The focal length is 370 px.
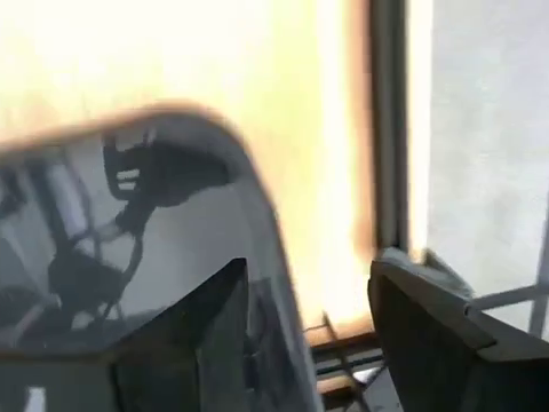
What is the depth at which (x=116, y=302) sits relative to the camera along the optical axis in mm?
221

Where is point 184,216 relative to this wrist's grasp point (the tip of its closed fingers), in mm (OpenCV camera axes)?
(-63, -13, 104)

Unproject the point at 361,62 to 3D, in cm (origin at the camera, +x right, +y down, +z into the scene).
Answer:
(5.0, -8.2, 21.0)

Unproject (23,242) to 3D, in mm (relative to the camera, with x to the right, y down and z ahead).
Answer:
(-135, 19, 199)

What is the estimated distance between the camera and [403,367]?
0.083 meters

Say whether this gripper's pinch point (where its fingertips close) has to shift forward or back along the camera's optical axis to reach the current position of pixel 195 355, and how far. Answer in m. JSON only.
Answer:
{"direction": "back", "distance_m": 0.051}

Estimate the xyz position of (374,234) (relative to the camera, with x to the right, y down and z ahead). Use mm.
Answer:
(68, 19, 252)

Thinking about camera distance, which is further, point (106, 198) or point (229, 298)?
point (106, 198)

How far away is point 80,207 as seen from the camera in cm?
19.9

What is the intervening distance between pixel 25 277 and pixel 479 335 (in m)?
0.225

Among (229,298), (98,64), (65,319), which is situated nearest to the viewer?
(229,298)

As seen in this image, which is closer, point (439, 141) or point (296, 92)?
point (296, 92)

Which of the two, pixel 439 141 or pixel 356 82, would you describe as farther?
pixel 439 141

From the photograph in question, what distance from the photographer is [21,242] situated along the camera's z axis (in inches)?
7.82

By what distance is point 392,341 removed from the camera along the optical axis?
0.088 meters

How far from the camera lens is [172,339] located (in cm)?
6.1

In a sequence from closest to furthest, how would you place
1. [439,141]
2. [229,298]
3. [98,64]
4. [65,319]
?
[229,298]
[98,64]
[65,319]
[439,141]

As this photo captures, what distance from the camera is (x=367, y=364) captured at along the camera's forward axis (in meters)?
0.285

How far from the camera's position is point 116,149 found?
0.633 ft

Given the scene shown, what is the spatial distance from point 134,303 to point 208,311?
172mm

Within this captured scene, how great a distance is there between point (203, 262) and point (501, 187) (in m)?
0.617

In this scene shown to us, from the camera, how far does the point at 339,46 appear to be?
202mm

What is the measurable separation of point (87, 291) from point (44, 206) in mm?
54

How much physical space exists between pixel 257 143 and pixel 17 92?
118 millimetres

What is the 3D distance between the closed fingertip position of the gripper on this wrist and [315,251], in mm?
133

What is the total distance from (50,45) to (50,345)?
0.167 meters

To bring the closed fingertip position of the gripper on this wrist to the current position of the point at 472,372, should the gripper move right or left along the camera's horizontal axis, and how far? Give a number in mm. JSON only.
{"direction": "right", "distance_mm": 20}
